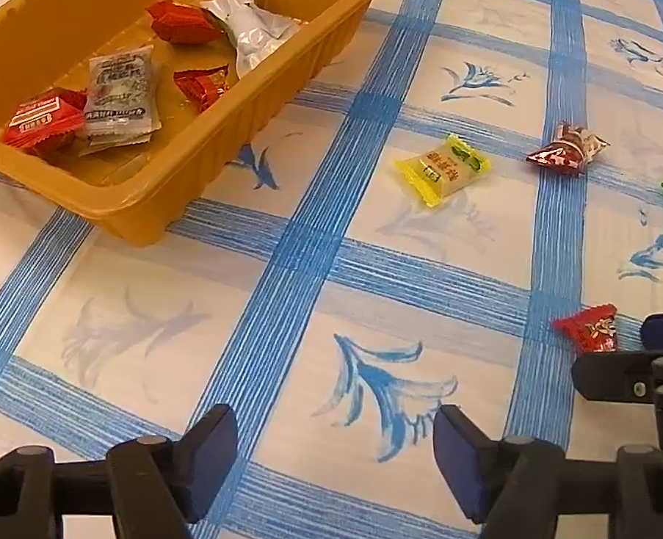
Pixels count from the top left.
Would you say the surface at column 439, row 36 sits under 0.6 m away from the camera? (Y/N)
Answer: Y.
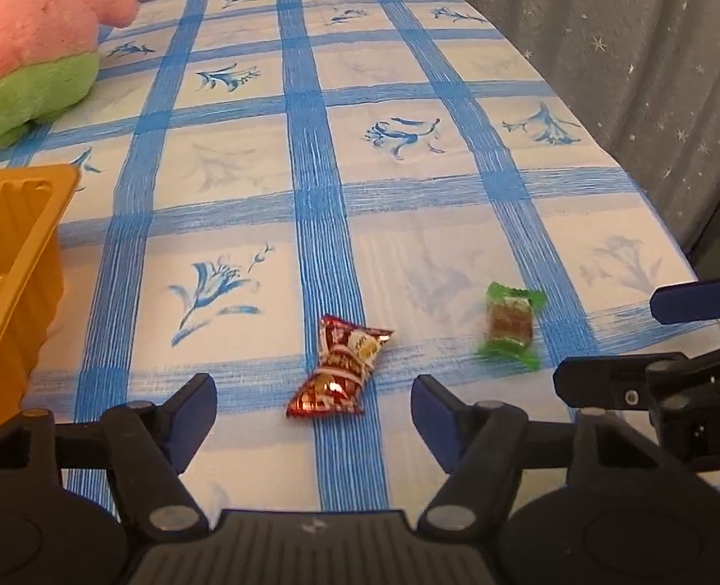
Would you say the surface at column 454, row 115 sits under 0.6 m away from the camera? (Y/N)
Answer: Y.
